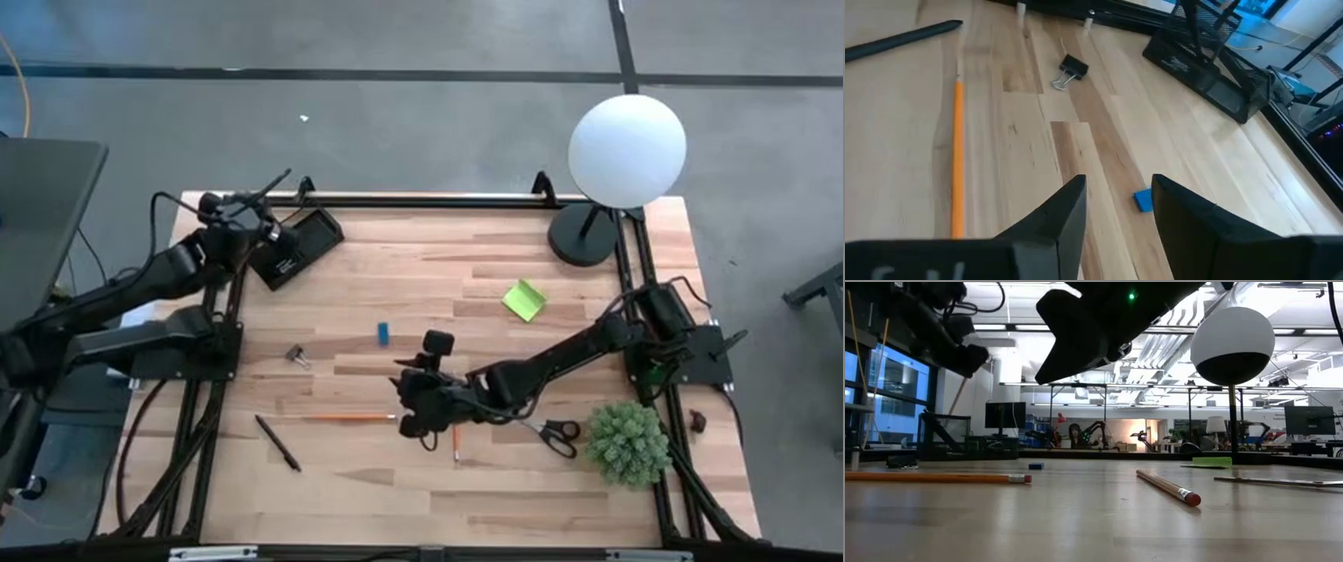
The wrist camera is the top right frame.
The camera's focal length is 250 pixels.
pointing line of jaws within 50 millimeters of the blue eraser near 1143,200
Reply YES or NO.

NO.

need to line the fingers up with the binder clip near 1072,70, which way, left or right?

Looks like left.

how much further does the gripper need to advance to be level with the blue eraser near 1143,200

Still 4.4 inches.

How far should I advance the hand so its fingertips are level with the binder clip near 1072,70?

9.1 inches.

